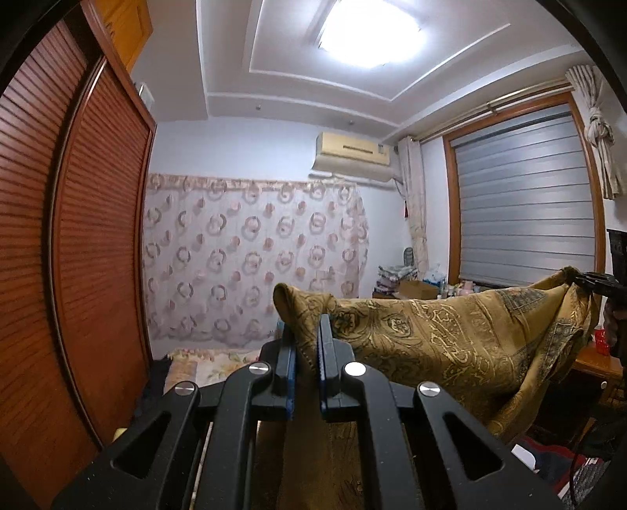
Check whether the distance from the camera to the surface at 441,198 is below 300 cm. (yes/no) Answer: yes
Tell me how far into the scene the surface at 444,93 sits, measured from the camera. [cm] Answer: 133.9 cm
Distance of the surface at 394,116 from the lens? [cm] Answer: 190.2 cm
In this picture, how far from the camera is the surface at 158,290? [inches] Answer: 72.7 in
